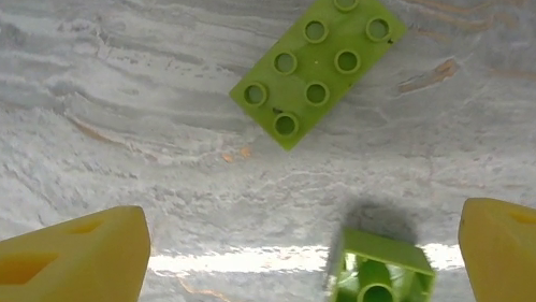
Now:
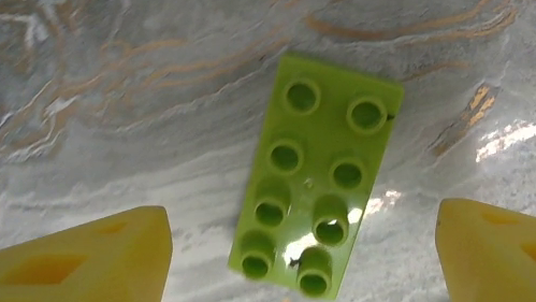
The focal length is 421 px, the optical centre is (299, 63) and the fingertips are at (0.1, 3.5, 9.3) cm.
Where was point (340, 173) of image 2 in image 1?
[343, 58]
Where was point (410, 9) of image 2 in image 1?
out of view
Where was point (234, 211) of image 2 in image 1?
[248, 64]
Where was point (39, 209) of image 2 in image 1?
out of view
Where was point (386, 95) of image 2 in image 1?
[394, 26]
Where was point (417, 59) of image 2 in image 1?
[420, 23]
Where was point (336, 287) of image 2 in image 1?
[297, 139]
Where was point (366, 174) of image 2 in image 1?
[359, 66]
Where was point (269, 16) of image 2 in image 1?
out of view
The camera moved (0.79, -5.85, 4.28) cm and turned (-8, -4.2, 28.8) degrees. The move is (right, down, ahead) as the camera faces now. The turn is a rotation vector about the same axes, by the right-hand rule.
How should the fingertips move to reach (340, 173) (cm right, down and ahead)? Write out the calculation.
Same point in image 1: (343, 58)
Lens distortion: small
Corrected for the turn = (343, 58) rotated by (8, 4.2, -28.8) degrees = (351, -28)
Parallax in y = -28 - 173 = -201 px
Pixels from centre = -28 - 63 = -91 px
Depth = (focal length · move down - pixels from centre · move ahead) / parallax = (421 · (-5.85) - (-91) · 4.28) / (-201) = (-2462.85 - (-389.48)) / (-201) = -2073.37 / (-201) = 10.3 cm
Right of the camera = (x - centre x) · depth / focal length = (340 - 299) · 10.3 / 421 = 1.0 cm
Down from the camera = (y - centre y) · depth / focal length = (173 - 63) · 10.3 / 421 = 2.7 cm
From the fingertips = (right, down, depth) - fingertips = (1.0, 2.7, 10.3) - (0.1, 3.5, 9.3) = (0.9, -0.8, 1.0) cm
Is that point where the fingertips would close? maybe
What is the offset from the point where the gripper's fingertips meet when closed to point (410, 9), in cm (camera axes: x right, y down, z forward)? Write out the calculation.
Same point in image 1: out of view, so can't triangulate
Depth ≈ 10.7 cm
Right of the camera = (x - centre x) · depth / focal length = (410 - 299) · 10.7 / 421 = 2.8 cm
Down from the camera = (y - centre y) · depth / focal length = (9 - 63) · 10.7 / 421 = -1.4 cm
From the fingertips = (right, down, depth) - fingertips = (2.8, -1.4, 10.7) - (0.1, 3.5, 9.3) = (2.7, -4.9, 1.4) cm
Is that point where the fingertips would close? no
